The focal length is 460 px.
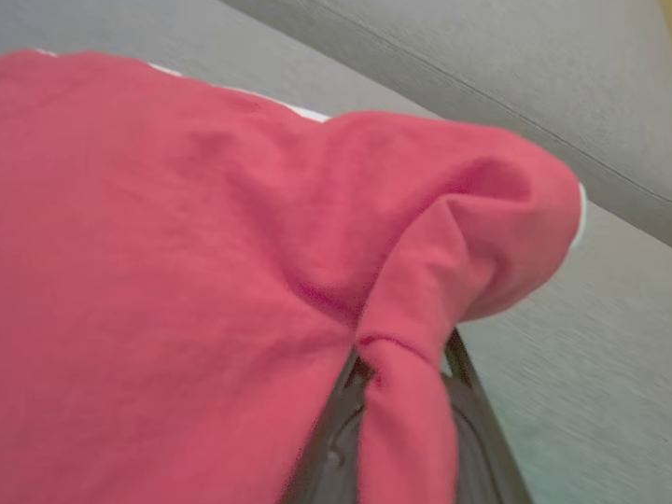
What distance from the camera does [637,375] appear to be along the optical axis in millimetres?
172

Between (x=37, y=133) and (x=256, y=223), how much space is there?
62 millimetres

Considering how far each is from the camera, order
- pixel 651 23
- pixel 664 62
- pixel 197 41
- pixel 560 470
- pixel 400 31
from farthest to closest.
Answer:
1. pixel 651 23
2. pixel 664 62
3. pixel 400 31
4. pixel 197 41
5. pixel 560 470

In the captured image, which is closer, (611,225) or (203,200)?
(203,200)

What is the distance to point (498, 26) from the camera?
1.340 ft

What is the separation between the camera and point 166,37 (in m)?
0.223

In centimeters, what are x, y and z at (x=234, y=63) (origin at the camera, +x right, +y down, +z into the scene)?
(-4.6, -8.7, 22.8)

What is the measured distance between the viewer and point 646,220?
0.381m

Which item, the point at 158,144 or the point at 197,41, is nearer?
the point at 158,144

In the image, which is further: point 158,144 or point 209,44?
point 209,44

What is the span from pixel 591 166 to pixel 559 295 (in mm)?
238

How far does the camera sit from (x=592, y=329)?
182mm

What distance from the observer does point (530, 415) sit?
14.4 cm

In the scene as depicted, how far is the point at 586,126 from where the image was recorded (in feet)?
1.236

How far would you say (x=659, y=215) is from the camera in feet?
1.250

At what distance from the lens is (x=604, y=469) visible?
0.139m

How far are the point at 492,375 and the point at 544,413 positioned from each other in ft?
0.073

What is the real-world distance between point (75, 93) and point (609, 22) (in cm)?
61.1

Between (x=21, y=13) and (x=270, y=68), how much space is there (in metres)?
0.099

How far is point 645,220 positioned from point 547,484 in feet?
1.131

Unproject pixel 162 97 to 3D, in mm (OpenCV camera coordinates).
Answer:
(-49, -44, 142)

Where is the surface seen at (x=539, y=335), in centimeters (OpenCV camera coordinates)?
(7.9, 3.2, 16.9)

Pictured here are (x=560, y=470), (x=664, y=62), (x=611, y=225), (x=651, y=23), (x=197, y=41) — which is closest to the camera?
(x=560, y=470)
